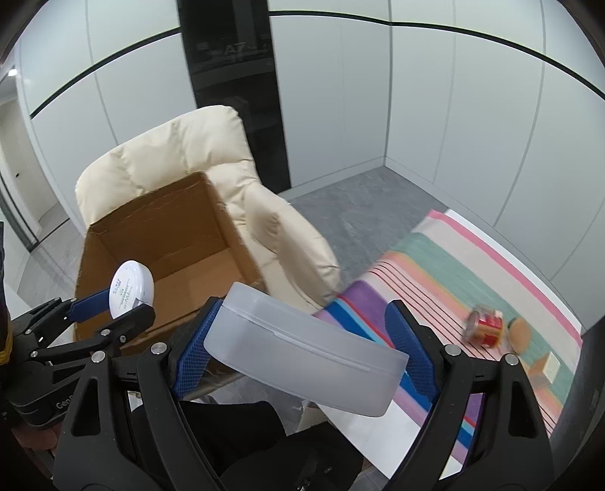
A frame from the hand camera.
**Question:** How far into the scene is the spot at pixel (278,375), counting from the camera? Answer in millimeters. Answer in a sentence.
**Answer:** In this image, the depth of the spot at pixel (278,375) is roughly 82 millimeters.

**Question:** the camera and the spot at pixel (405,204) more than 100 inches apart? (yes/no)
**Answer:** no

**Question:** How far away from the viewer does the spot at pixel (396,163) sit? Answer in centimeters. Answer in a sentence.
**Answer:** Measured from the camera, the spot at pixel (396,163) is 143.5 centimeters away.

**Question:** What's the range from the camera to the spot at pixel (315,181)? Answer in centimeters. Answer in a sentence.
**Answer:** The range from the camera to the spot at pixel (315,181) is 134.1 centimeters.

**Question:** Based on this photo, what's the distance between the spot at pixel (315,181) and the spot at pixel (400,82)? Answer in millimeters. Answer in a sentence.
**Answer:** The actual distance between the spot at pixel (315,181) and the spot at pixel (400,82) is close to 814 millimeters.

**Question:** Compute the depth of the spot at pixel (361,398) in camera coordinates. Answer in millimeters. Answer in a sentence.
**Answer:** Relative to the camera, the spot at pixel (361,398) sits at a depth of 77 millimeters.

